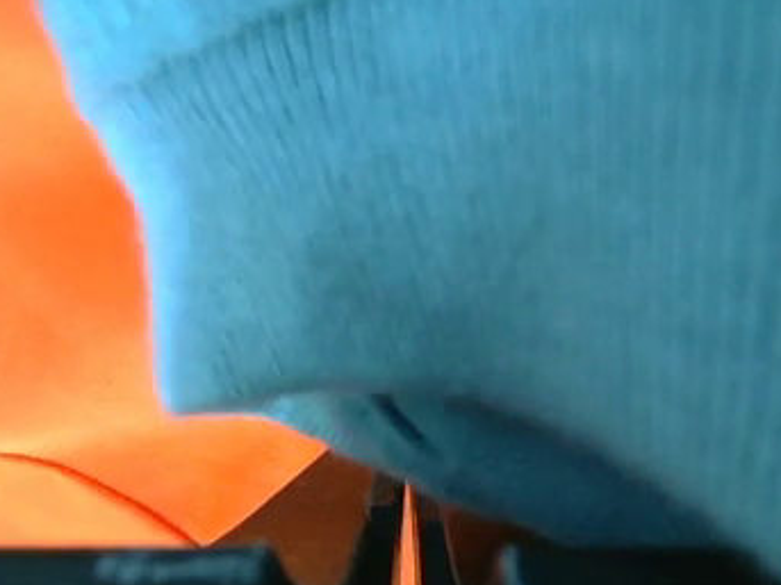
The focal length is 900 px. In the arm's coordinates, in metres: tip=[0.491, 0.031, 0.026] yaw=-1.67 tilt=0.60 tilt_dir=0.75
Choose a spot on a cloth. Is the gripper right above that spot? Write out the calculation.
Cloth: at (631, 96)
Where the gripper would land: (436, 358)
Gap right in the image ~ 0.043 m
Gap up in the image ~ 0.069 m
Image right, in the arm's axes = (cos(yaw), sin(yaw)) = (cos(-1.67), sin(-1.67)) = (-0.099, -0.995)
Image up, in the arm's axes = (-sin(yaw), cos(yaw)) = (0.995, -0.099)
Move = gap right * image right + gap up * image up = 0.043 * (-0.099, -0.995) + 0.069 * (0.995, -0.099) = (0.064, -0.050) m
Goal = tip + move = (0.491, 0.031) + (0.064, -0.050) = (0.555, -0.019) m
Length of the move = sqrt(0.064**2 + (-0.050)**2) = 0.081 m
Lined up (within 0.02 m)? 0.081 >= 0.02, so no
